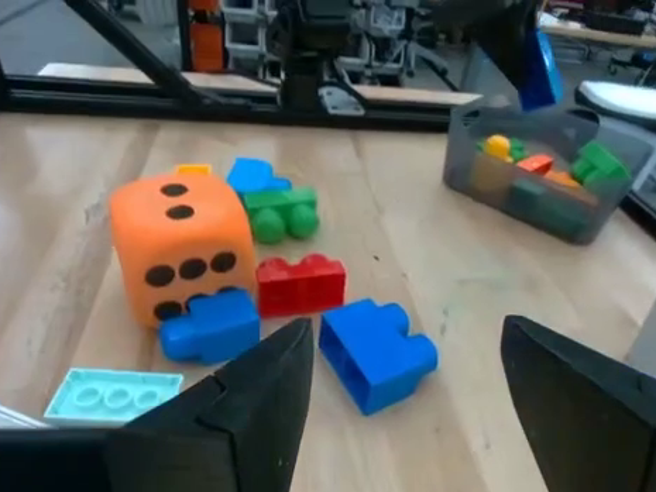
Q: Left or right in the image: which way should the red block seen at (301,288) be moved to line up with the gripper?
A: right
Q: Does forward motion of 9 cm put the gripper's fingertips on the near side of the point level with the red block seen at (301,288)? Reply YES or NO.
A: YES
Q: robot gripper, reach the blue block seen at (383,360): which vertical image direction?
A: down
